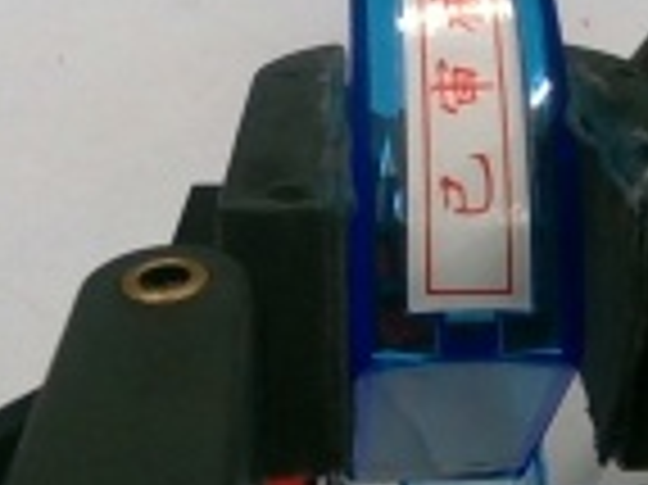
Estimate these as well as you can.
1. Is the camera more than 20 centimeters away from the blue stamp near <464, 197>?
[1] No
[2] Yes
1
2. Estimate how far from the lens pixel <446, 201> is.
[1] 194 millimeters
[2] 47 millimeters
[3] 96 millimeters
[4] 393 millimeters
3
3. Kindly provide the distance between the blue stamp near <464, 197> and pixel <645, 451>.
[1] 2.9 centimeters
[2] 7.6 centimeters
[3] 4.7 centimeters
1
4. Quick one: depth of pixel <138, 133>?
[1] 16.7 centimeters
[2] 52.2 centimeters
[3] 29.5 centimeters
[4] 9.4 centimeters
3
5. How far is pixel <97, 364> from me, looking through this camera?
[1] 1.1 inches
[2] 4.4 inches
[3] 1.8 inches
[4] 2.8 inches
4
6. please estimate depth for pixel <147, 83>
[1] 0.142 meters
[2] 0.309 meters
2
